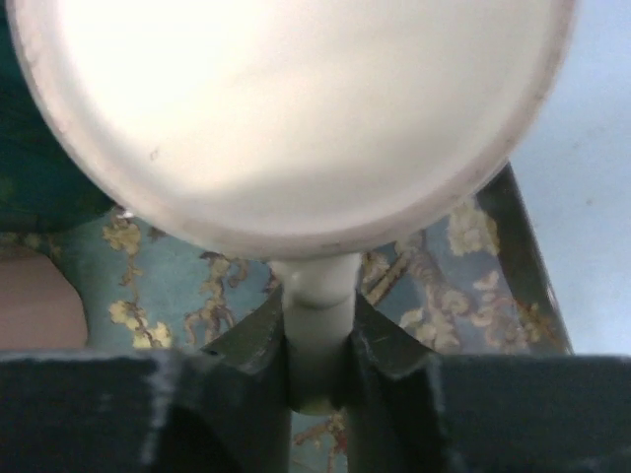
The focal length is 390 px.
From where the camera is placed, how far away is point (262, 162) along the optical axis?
0.236 feet

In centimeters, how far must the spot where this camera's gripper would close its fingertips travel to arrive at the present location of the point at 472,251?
8.0

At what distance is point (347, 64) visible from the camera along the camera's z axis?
2.83 inches

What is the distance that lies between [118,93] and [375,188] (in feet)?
0.168

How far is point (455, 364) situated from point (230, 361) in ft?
0.157

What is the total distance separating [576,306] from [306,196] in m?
0.176

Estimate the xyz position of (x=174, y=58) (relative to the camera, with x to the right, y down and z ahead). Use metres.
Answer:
(-0.027, -0.034, 0.072)

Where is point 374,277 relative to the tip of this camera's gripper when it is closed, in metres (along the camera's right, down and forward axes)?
(0.027, 0.001, 0.031)

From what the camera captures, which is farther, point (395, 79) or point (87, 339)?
point (87, 339)

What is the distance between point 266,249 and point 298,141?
0.021m

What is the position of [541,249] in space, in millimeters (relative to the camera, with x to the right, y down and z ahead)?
(108, 5, 185)

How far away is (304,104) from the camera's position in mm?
72

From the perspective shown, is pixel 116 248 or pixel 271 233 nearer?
pixel 271 233

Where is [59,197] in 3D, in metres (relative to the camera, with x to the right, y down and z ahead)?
(-0.100, -0.016, 0.146)

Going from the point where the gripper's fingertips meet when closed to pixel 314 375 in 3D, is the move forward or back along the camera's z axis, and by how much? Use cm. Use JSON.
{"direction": "back", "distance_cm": 5.5}

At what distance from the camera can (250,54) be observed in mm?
72

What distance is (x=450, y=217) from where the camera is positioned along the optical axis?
18.1cm

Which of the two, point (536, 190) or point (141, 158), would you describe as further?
point (536, 190)

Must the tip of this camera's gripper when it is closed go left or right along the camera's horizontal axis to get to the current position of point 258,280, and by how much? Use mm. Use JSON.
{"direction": "left", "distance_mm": 27}

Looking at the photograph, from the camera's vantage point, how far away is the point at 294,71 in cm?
7.2

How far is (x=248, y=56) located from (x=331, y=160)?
0.025m

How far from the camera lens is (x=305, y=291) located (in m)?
0.082

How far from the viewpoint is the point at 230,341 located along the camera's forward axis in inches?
3.32

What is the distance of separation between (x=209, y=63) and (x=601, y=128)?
0.194 m

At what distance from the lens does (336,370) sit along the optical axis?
9.5 cm
